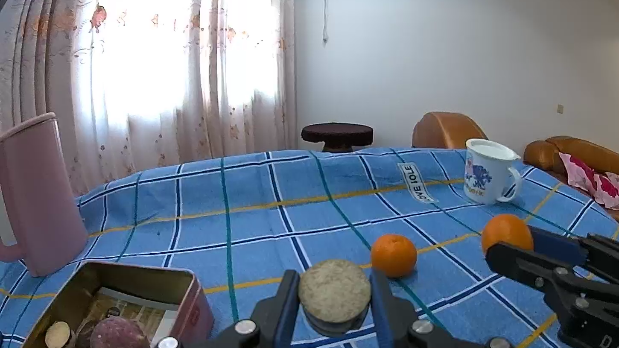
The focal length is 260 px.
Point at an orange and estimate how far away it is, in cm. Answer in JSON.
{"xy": [392, 254], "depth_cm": 24.0}
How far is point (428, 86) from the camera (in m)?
2.156
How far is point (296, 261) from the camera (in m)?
0.270
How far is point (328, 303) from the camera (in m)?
0.107
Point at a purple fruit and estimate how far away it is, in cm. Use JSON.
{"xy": [129, 344], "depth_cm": 11.5}
